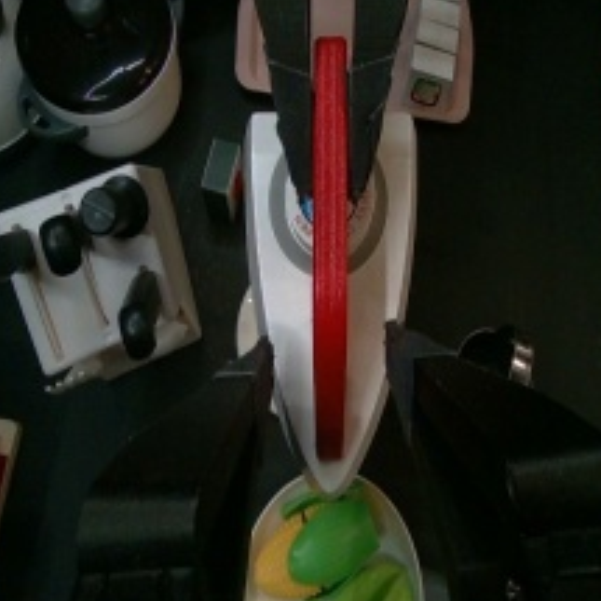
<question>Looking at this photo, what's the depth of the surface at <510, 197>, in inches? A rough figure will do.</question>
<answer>14 inches</answer>
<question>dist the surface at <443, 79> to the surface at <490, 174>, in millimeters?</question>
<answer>73 millimeters</answer>
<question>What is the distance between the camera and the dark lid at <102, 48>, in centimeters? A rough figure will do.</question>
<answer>30 centimeters</answer>
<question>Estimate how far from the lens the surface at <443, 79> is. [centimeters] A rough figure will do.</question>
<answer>35 centimeters</answer>
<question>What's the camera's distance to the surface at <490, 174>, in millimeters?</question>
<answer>363 millimeters</answer>
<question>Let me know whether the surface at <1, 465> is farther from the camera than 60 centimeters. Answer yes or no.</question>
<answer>no</answer>
